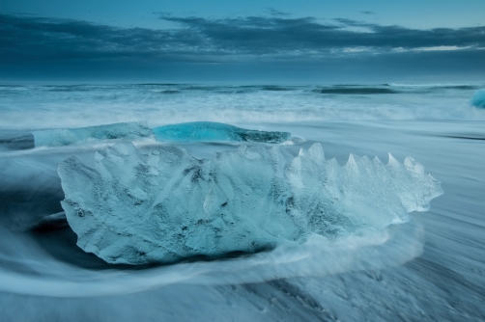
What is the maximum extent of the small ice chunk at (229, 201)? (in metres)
1.43
